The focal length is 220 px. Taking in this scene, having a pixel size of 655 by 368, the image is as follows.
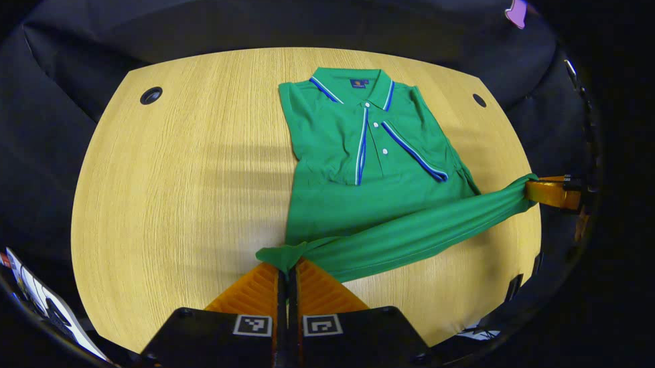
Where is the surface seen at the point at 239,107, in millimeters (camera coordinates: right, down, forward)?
(-137, -140, 300)

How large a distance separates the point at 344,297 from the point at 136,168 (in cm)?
35.3

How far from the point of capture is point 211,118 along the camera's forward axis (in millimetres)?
286

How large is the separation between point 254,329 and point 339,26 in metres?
0.507

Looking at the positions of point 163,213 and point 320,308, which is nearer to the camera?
point 320,308

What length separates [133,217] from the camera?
21.5cm

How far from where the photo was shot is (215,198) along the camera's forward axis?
0.817 ft

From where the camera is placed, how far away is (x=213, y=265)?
22.1cm

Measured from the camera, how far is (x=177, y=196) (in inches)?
9.45

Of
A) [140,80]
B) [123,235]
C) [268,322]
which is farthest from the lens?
[140,80]

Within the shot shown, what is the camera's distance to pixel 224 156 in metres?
0.270

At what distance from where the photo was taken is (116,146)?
9.42 inches

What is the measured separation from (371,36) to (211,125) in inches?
15.40

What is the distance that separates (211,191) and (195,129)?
0.123m

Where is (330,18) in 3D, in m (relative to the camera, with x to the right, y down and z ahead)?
(0.027, -0.369, 0.304)

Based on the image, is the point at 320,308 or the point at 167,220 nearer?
the point at 320,308

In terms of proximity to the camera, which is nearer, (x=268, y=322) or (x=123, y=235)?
(x=268, y=322)

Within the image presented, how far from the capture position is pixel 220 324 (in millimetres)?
55

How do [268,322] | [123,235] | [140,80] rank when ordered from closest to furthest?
[268,322] → [123,235] → [140,80]

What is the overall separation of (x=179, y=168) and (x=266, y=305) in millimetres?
268

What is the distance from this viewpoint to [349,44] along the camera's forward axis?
38.0 cm

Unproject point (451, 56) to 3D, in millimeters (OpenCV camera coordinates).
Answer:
(347, -360, 394)
